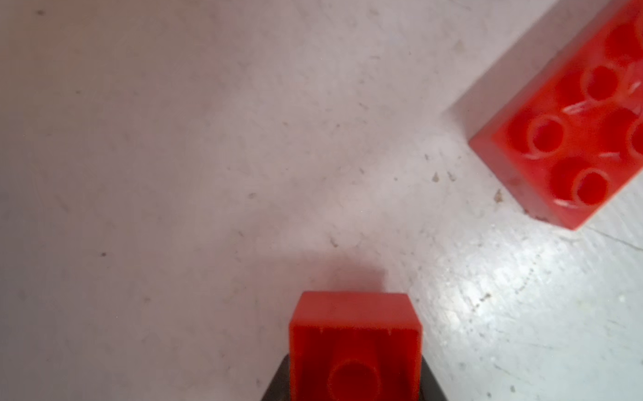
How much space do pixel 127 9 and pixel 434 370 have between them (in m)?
0.147

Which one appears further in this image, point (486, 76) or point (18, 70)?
point (18, 70)

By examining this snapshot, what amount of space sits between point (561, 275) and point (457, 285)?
33 millimetres

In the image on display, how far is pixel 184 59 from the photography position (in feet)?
0.338

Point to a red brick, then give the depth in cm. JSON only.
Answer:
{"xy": [353, 319], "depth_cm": 7.5}

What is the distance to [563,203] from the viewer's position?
0.236 feet

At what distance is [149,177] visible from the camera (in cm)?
10.8

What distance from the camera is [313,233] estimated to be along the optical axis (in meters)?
0.102

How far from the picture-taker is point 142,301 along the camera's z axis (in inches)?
4.45

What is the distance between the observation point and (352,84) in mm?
96

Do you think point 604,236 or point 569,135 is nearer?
point 569,135

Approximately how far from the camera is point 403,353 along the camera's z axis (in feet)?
0.238

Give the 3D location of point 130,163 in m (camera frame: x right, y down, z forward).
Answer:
(-0.062, -0.012, 0.109)

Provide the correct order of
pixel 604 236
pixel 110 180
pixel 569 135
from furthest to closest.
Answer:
pixel 110 180, pixel 604 236, pixel 569 135

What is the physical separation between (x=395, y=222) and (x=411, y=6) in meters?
0.062

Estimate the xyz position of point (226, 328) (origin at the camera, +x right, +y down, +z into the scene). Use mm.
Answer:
(-32, 41, 110)

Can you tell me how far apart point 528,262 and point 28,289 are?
0.557ft

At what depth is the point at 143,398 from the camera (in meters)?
0.117
